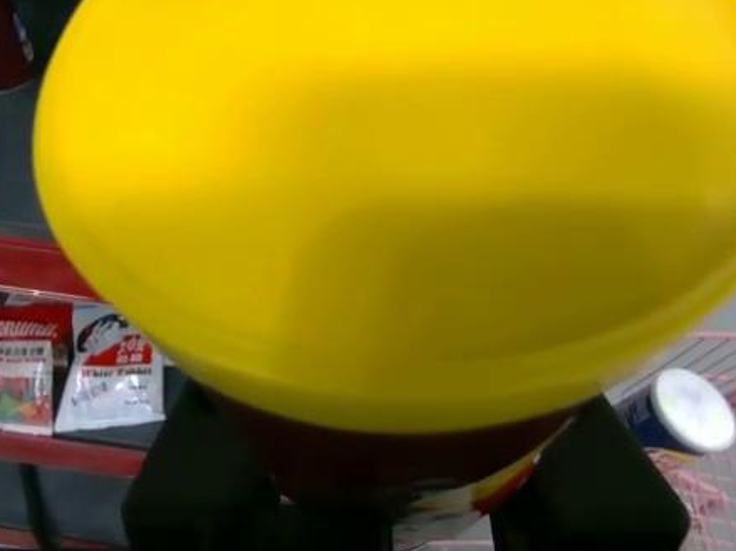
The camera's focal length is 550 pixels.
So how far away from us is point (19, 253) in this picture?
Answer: The z-distance from the camera to point (19, 253) is 336 mm.
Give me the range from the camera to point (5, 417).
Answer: By my estimate, point (5, 417) is 655 mm from the camera.
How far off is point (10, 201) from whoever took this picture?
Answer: The camera sees point (10, 201) at a depth of 352 mm.
